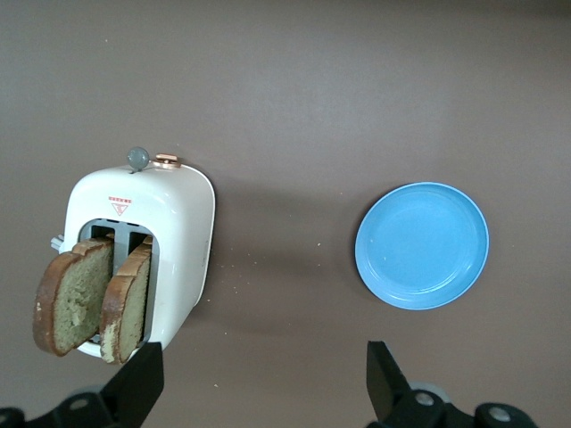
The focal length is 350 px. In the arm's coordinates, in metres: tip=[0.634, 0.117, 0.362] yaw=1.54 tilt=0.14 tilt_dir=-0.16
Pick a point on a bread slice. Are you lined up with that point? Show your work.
Bread slice: at (76, 278)
Going straight down, the gripper lands at: (286, 202)
Gap right in the image ≈ -0.197 m
Gap up in the image ≈ -0.032 m
Image right, in the arm's axes = (cos(yaw), sin(yaw)) = (cos(1.54), sin(1.54)) = (0.031, 1.000)
Image up, in the arm's axes = (-sin(yaw), cos(yaw)) = (-1.000, 0.031)
Move = gap right × image right + gap up × image up = -0.197 × (0.031, 1.000) + (-0.032) × (-1.000, 0.031) = (0.026, -0.198) m
New position = tip + move = (0.634, 0.117) + (0.026, -0.198) = (0.660, -0.081) m
Length of the move = √(0.026² + (-0.198)²) = 0.200 m
Lined up (within 0.02 m)? 0.200 ≥ 0.02, so no
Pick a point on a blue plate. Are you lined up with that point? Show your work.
Blue plate: at (423, 238)
Going straight down, the gripper lands at: (286, 202)
Gap right in the image ≈ 0.209 m
Gap up in the image ≈ -0.058 m
Image right, in the arm's axes = (cos(yaw), sin(yaw)) = (cos(1.54), sin(1.54)) = (0.031, 1.000)
Image up, in the arm's axes = (-sin(yaw), cos(yaw)) = (-1.000, 0.031)
Move = gap right × image right + gap up × image up = 0.209 × (0.031, 1.000) + (-0.058) × (-1.000, 0.031) = (0.064, 0.207) m
New position = tip + move = (0.634, 0.117) + (0.064, 0.207) = (0.698, 0.324) m
Length of the move = √(0.064² + 0.207²) = 0.217 m
Lined up (within 0.02 m)? 0.217 ≥ 0.02, so no
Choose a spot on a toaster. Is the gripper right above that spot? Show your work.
Toaster: at (159, 198)
Going straight down, the gripper lands at: (286, 202)
Gap right in the image ≈ -0.128 m
Gap up in the image ≈ 0.037 m
Image right, in the arm's axes = (cos(yaw), sin(yaw)) = (cos(1.54), sin(1.54)) = (0.031, 1.000)
Image up, in the arm's axes = (-sin(yaw), cos(yaw)) = (-1.000, 0.031)
Move = gap right × image right + gap up × image up = -0.128 × (0.031, 1.000) + 0.037 × (-1.000, 0.031) = (-0.041, -0.127) m
New position = tip + move = (0.634, 0.117) + (-0.041, -0.127) = (0.593, -0.010) m
Length of the move = √((-0.041)² + (-0.127)²) = 0.133 m
Lined up (within 0.02 m)? 0.133 ≥ 0.02, so no
